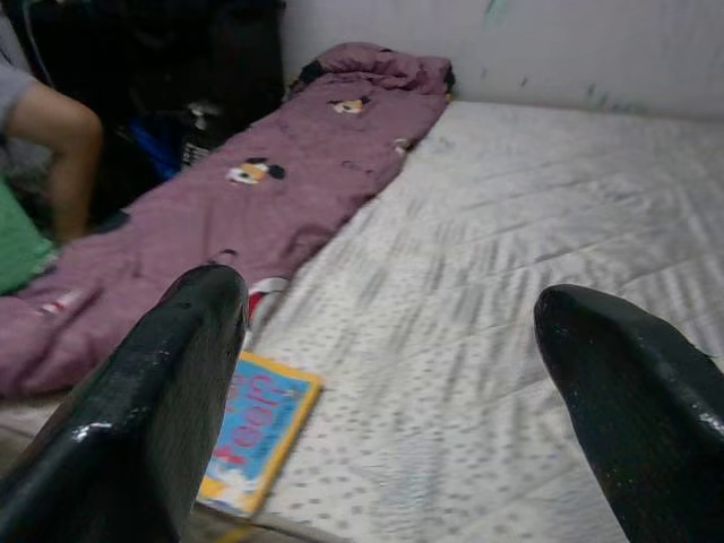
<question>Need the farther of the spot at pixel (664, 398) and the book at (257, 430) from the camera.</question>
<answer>The book at (257, 430) sits farther back.</answer>
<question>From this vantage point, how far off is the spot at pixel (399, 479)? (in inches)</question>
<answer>It's roughly 17 in from the lens.</answer>
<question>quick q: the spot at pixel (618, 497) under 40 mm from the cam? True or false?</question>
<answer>false</answer>
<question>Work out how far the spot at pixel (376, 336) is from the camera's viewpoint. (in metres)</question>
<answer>The spot at pixel (376, 336) sits about 0.59 m away.</answer>
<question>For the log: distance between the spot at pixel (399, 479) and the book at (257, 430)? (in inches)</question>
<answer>roughly 6 in</answer>
